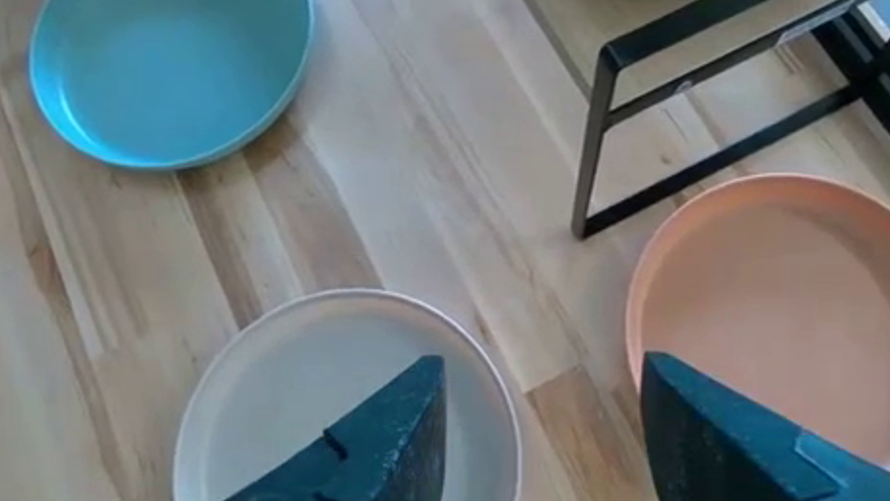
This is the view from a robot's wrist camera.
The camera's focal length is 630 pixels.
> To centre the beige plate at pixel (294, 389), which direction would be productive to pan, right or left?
left
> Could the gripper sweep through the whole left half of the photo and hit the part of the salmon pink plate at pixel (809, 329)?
no
